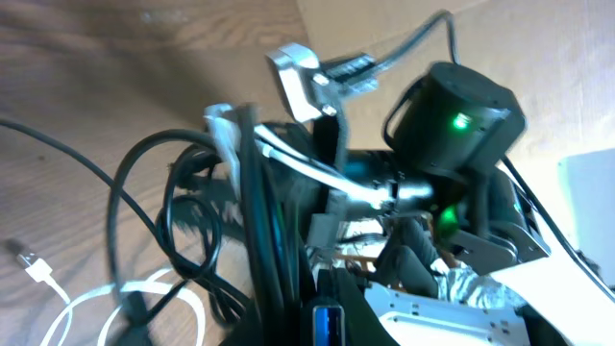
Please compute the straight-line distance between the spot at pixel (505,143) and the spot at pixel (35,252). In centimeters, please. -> around 37.1 centimeters
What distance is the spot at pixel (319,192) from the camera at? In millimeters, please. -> around 191 millimeters
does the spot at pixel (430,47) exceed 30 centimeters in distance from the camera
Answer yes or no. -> yes
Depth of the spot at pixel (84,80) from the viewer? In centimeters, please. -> around 31.7 centimeters
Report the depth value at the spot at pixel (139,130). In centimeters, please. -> around 36.4 centimeters
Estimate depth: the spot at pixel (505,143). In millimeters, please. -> around 198 millimeters
